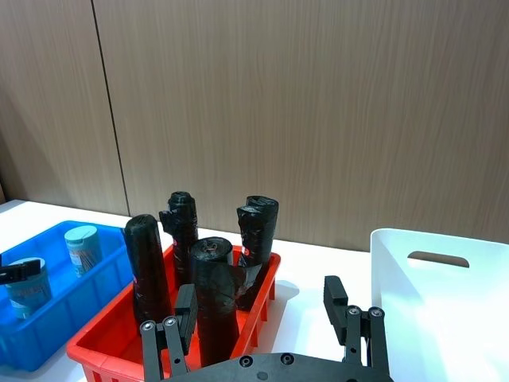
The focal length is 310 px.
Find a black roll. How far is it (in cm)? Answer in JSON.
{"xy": [141, 239], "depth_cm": 36.2}
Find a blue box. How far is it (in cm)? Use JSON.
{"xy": [30, 340], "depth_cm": 35.5}
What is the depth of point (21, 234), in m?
0.689
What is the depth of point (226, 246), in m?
0.322
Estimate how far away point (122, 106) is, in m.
0.664
